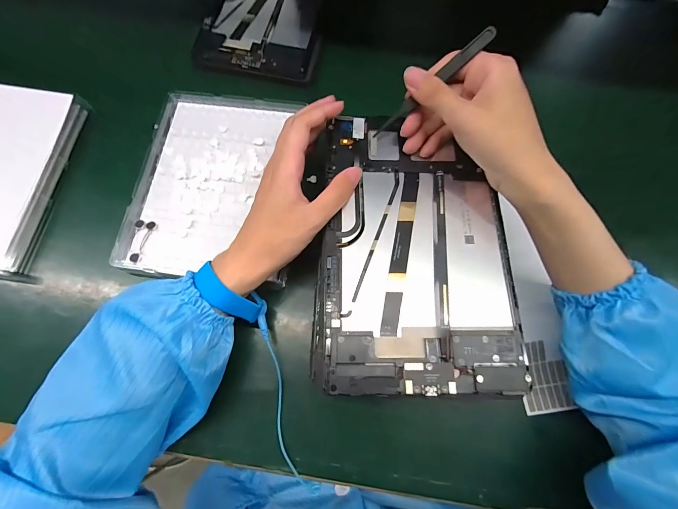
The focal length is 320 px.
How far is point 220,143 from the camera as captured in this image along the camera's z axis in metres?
0.356

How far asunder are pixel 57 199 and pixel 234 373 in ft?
0.908

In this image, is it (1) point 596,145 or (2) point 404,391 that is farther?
(1) point 596,145

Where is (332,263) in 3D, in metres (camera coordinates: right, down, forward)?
(-0.005, 0.007, 0.249)

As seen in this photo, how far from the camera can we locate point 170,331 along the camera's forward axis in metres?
0.226

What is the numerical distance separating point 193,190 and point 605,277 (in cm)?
37.3

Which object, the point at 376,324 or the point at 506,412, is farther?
the point at 506,412

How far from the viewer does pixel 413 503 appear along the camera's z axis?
0.418m

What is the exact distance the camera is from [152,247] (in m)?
0.321

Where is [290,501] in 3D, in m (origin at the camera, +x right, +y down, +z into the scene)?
(-0.057, 0.291, 0.373)

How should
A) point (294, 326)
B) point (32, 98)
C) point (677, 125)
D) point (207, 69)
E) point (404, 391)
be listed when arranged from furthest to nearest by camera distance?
point (677, 125)
point (32, 98)
point (207, 69)
point (294, 326)
point (404, 391)

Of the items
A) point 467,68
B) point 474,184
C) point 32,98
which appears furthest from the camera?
point 32,98

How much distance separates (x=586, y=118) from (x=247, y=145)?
0.873m

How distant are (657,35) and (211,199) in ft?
3.063

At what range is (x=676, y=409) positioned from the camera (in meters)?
0.222

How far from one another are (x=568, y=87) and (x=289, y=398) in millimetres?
993

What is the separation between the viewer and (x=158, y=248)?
0.321 meters

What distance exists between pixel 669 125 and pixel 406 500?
864 millimetres

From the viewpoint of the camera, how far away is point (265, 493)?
382 millimetres

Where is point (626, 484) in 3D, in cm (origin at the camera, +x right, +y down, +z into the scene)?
(19.6, 15.7, 21.6)

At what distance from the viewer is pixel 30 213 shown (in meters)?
0.327

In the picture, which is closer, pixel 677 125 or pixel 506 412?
pixel 506 412

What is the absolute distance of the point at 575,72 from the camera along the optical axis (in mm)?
788
